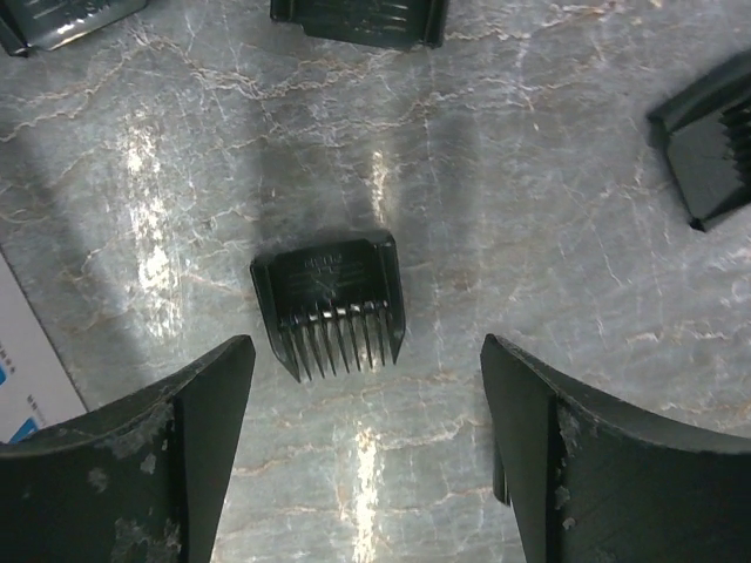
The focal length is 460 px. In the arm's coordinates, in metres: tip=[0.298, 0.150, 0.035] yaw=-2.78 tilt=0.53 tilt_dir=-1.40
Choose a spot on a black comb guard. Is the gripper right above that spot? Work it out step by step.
Black comb guard: at (330, 298)
Going straight down, the gripper lands at: (362, 326)
Error right in the picture ≈ -0.011 m
Error up in the picture ≈ 0.012 m
Picture right, in the arm's axes = (cos(yaw), sin(yaw)) = (cos(-2.78), sin(-2.78)) = (-0.935, -0.354)
Picture up, in the arm's axes = (-sin(yaw), cos(yaw)) = (0.354, -0.935)
Move = error right × picture right + error up × picture up = -0.011 × (-0.935, -0.354) + 0.012 × (0.354, -0.935) = (0.015, -0.007) m
New position = tip + move = (0.298, 0.150) + (0.015, -0.007) = (0.313, 0.143) m
Length of the move = √(0.015² + (-0.007)²) = 0.017 m
Lined up (within 0.02 m)? 0.017 < 0.02, so yes
